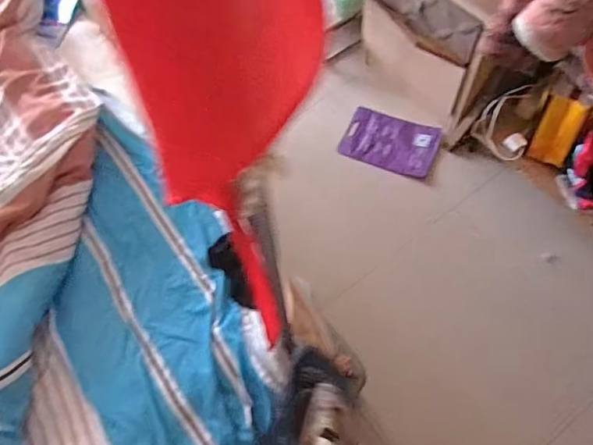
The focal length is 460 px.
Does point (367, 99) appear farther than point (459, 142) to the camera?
Yes

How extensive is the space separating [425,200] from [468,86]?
406 mm

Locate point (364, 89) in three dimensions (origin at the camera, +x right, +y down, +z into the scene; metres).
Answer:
(0.254, -0.495, 1.704)

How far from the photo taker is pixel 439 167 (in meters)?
1.50

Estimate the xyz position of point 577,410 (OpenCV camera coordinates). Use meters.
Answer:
(0.799, 0.534, 1.303)

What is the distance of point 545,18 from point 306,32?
0.70m

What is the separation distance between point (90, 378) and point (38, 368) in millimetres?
94

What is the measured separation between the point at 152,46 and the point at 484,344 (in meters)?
1.55

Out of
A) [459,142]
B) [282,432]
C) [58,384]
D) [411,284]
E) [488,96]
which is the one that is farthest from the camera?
[411,284]

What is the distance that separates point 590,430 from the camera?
127.2 centimetres

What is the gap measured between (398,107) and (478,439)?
1.16m

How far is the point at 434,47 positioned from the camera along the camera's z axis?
1.29 meters

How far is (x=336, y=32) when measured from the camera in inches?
62.94

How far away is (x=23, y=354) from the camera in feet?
2.47

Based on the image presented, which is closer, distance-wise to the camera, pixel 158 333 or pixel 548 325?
pixel 158 333

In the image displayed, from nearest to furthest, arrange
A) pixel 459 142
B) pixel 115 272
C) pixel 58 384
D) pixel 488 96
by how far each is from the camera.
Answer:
pixel 58 384 < pixel 115 272 < pixel 488 96 < pixel 459 142

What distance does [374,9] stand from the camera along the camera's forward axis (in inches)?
58.14

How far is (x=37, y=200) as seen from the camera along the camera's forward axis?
83.2cm

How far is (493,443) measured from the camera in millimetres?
1458

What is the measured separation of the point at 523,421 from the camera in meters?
1.41

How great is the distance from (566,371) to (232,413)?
1.08m

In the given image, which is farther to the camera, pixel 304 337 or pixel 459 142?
pixel 459 142

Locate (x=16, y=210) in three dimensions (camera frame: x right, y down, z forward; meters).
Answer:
(-0.497, -0.021, 0.813)
